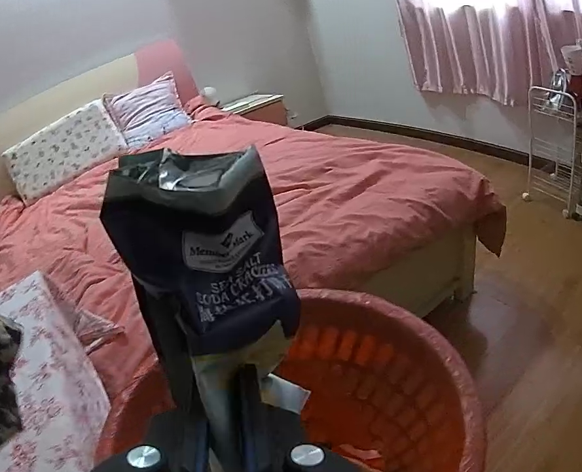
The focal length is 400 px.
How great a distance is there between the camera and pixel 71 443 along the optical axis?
238 mm

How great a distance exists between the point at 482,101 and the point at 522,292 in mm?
1354

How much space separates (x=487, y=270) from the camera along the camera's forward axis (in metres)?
1.390

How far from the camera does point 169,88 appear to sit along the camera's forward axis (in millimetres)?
2294

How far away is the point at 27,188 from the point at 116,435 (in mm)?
2059

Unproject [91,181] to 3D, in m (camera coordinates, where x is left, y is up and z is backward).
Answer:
(0.972, 0.293, -1.808)

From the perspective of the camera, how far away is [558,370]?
96.0cm

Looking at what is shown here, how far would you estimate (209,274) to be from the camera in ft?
0.361

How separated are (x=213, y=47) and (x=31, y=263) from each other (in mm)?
2006

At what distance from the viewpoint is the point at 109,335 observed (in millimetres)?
695

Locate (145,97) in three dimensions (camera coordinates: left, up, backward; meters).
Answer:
(0.841, 0.854, -2.209)

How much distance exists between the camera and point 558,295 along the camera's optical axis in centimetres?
120.1

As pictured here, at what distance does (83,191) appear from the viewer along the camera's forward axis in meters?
1.747

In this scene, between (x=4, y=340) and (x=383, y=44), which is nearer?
(x=4, y=340)

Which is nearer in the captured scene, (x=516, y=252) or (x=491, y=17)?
(x=516, y=252)

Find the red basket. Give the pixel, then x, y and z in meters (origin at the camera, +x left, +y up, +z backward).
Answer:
[457,380], at (-0.116, -0.092, -0.243)

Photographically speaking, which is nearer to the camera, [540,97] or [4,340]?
[4,340]

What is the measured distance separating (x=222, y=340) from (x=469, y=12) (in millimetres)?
2371

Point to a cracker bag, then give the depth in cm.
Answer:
(202, 249), 11.1 cm
